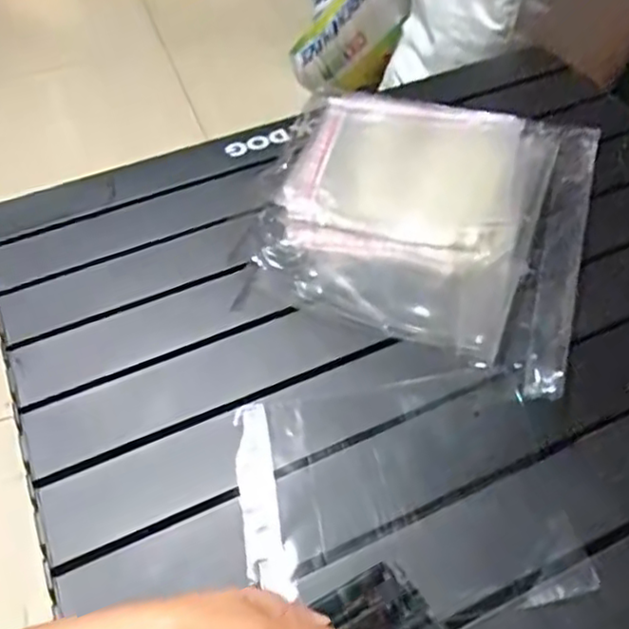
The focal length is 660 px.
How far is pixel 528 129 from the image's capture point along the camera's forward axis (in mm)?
595

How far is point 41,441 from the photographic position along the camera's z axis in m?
0.42

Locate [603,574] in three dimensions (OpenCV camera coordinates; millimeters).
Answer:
(151, 136, 346)

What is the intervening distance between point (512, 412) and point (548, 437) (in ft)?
0.09

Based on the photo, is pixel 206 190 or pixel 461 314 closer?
pixel 461 314

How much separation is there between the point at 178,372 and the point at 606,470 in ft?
0.91

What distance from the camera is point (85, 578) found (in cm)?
36.7

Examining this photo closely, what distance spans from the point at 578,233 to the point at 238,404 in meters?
0.29

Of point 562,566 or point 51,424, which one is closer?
point 562,566

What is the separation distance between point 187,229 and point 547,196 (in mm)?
294

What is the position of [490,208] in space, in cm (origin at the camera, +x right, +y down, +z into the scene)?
(13.8, -8.3, 51.9)

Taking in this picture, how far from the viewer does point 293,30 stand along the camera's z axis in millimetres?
2072

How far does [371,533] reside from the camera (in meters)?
0.37

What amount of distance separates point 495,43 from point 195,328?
530 millimetres

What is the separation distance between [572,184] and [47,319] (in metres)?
0.43

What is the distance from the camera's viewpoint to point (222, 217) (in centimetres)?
54.8

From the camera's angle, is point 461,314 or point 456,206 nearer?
point 461,314

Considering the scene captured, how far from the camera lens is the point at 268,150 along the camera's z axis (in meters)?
0.61

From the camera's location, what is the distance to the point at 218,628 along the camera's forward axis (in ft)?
0.88

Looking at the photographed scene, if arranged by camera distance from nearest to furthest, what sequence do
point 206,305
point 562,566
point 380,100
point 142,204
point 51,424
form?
point 562,566 < point 51,424 < point 206,305 < point 142,204 < point 380,100

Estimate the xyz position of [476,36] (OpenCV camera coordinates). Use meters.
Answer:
(0.191, -0.328, 0.787)

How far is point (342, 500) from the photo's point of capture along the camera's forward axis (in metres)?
0.39

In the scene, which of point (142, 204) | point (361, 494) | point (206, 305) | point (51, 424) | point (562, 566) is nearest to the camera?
point (562, 566)
